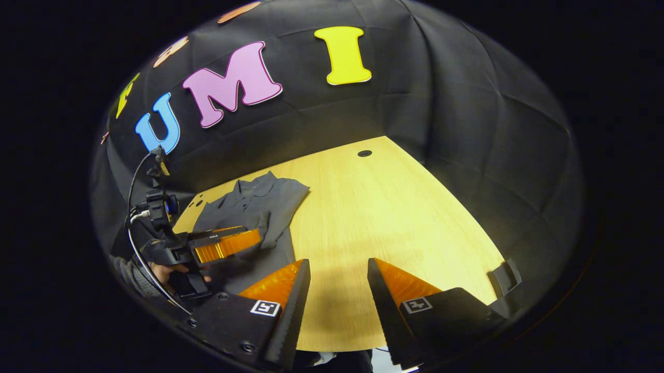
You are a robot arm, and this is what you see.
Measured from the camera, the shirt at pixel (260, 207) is 47.7 cm away.
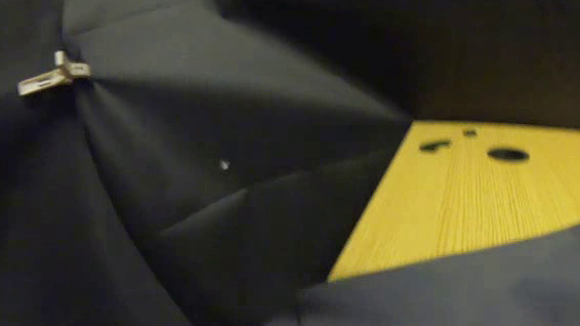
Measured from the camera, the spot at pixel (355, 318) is 14.8 cm away.
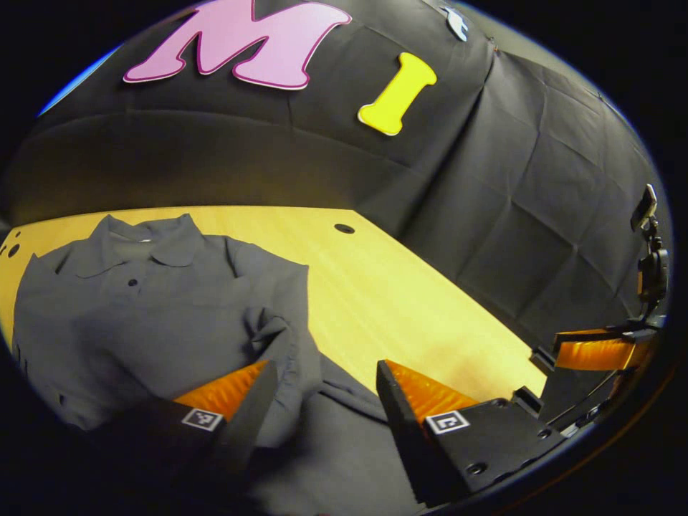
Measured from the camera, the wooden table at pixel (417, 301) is 39.5 cm away.
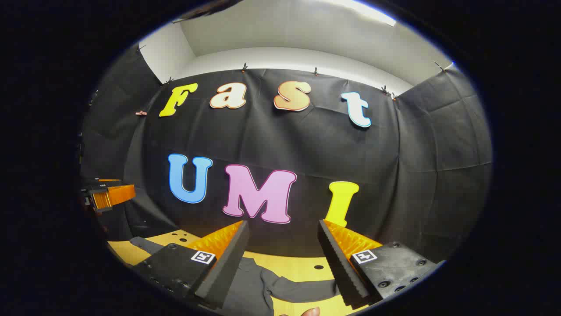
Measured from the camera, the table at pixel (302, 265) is 59.1 cm away.
